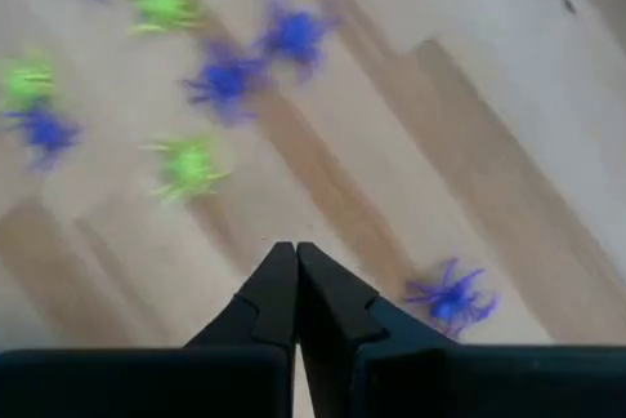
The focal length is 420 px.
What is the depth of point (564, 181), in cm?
14.9
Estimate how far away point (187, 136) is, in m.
0.17
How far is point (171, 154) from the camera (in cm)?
17.0
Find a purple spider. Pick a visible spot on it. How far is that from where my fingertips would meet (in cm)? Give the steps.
Where the fingertips would meet: at (299, 259), depth ≈ 10.9 cm
Purple spider: at (232, 74), depth ≈ 16.1 cm
Ahead = object depth - fingertip depth = 16.1 - 10.9 = 5.2 cm
Right of the fingertips ≈ -2.1 cm
Down from the fingertips ≈ -6.2 cm
Straight-line distance = √(ahead² + right² + down²) = √(5.2² + (-2.1)² + (-6.2)²) = 8.4 cm
